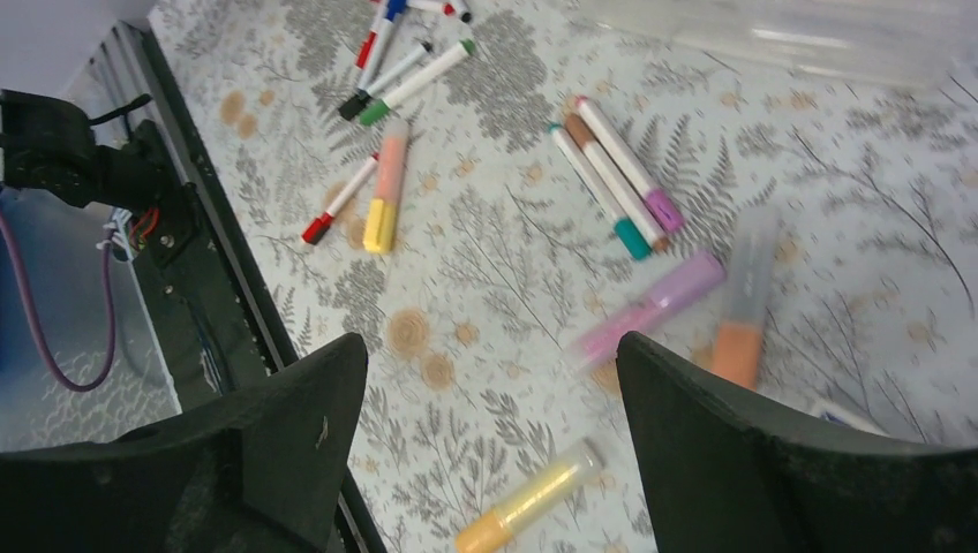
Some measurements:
**If the image is given a quarter turn counterclockwise, would the orange-and-yellow highlighter at 382,219 end up below or above the purple highlighter at 681,288?**
below

**To make the orange-and-yellow highlighter at 382,219's bounding box enclose the purple highlighter at 681,288 as well, do you extend it on the left or right side?**
right

